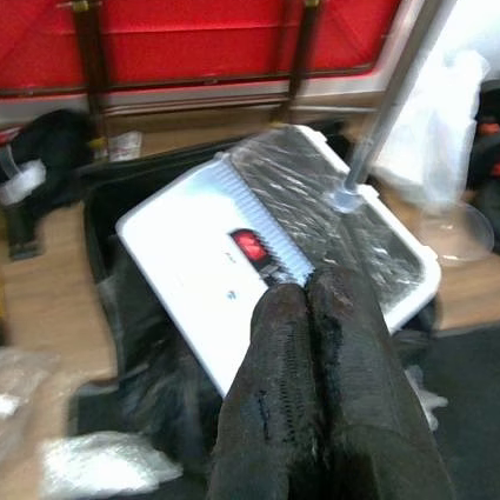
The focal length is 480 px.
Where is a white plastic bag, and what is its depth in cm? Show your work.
Pixel: (422, 159)
Endpoints: (407, 200), (479, 56)
Span in pixels = √((479 − 407)² + (200 − 56)²) = 161 px
True span ≈ 36.4 cm
Distance = focal length × true span / span in pixels = 480 × 36.4 / 161 = 108.5 cm
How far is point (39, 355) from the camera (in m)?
0.830
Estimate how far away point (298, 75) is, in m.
0.975
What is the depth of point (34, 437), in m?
0.777
